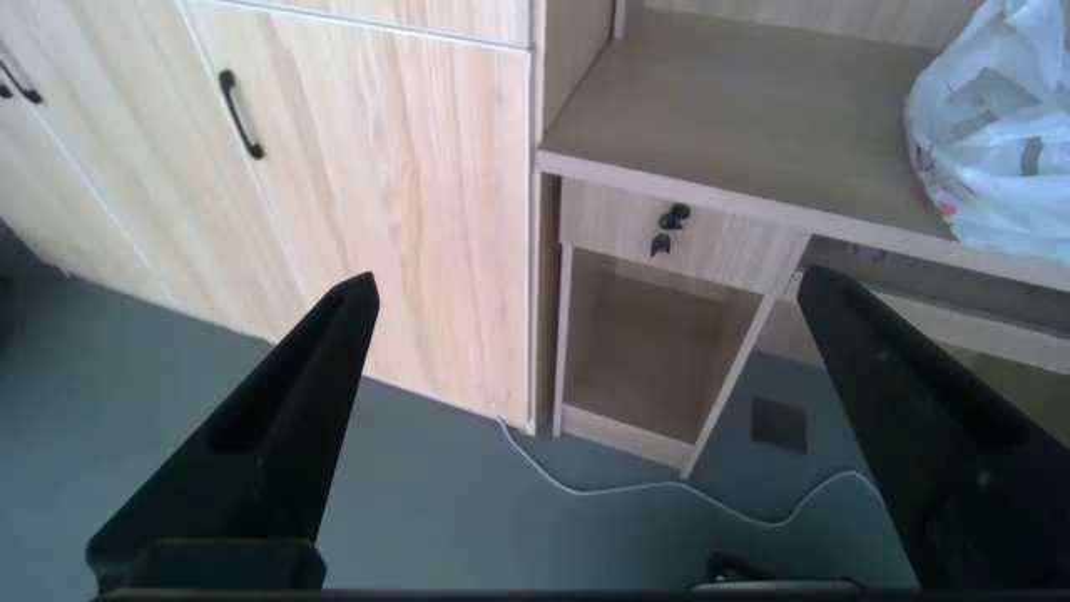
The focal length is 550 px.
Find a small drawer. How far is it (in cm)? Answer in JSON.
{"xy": [738, 251], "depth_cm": 60.8}
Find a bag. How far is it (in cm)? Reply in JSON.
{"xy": [1000, 94], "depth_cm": 55.1}
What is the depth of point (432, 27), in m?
0.530
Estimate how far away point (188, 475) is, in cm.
7.7
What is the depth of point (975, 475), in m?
0.079
